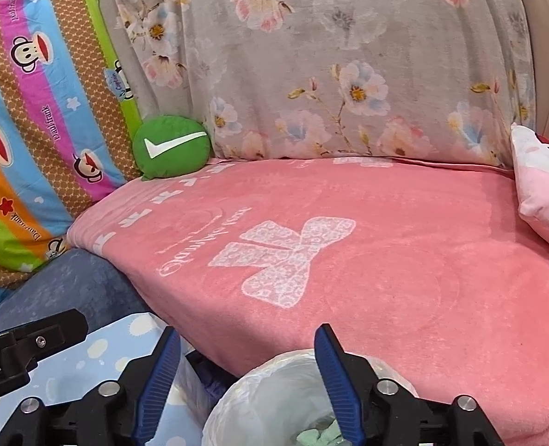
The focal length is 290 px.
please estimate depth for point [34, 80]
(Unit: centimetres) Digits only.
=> 69.2
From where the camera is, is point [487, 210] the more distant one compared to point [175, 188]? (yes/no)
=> No
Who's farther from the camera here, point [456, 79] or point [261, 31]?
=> point [261, 31]
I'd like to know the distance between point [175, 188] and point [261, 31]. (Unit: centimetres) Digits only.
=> 65.4
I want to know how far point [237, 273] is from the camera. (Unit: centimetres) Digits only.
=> 50.4
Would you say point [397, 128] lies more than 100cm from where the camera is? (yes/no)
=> No
